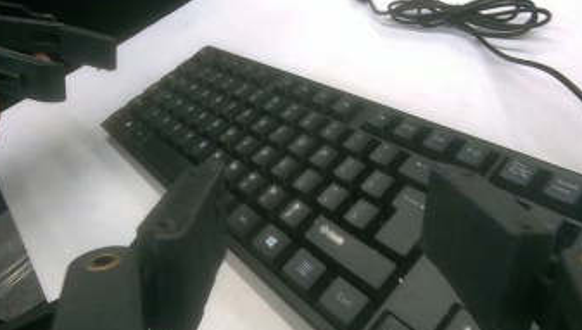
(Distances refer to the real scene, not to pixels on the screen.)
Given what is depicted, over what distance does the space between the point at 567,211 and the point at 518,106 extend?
0.096 metres

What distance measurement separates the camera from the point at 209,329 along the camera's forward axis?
0.189 meters

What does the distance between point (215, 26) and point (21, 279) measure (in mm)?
1125

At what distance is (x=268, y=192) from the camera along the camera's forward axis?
211 mm

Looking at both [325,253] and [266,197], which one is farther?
[266,197]

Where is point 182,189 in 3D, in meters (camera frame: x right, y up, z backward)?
(-0.025, -0.005, -0.085)

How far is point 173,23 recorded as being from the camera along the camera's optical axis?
0.495 metres

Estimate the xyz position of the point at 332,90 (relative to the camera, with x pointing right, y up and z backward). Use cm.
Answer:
(2.9, 5.1, -26.0)

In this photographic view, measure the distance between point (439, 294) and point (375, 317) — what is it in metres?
0.027

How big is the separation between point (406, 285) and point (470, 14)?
0.781ft

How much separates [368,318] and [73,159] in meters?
0.293

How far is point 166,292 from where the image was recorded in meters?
0.069

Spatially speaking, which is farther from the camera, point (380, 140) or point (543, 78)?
point (543, 78)

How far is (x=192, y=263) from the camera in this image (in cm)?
7.2

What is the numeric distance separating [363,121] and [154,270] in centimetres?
18.3

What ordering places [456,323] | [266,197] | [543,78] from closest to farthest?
[456,323] → [266,197] → [543,78]

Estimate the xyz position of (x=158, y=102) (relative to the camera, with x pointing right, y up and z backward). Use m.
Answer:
(-0.113, 0.053, -0.320)

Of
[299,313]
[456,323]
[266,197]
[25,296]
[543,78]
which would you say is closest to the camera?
[456,323]

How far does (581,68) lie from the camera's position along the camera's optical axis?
0.238 metres

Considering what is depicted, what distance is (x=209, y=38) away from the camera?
430 mm

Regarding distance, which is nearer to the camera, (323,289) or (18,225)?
(323,289)

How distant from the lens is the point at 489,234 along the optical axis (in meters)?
0.073

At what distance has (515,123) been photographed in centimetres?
22.2
